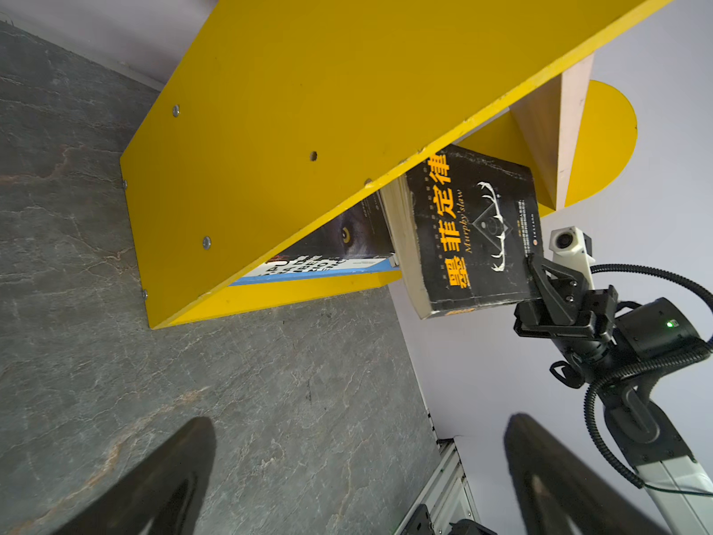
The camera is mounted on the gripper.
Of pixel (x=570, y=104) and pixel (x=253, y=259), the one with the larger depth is pixel (x=253, y=259).
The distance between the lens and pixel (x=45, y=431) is 24.4 centimetres.
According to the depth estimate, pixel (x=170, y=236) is 29.6 centimetres from the camera.
